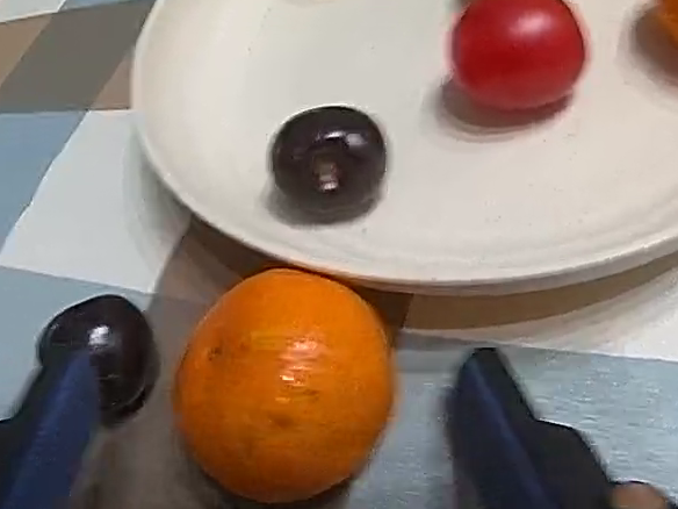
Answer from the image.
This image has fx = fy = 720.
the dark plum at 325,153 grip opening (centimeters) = 2.5
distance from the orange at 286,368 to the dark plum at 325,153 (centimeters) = 5.5
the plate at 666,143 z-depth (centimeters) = 14.0
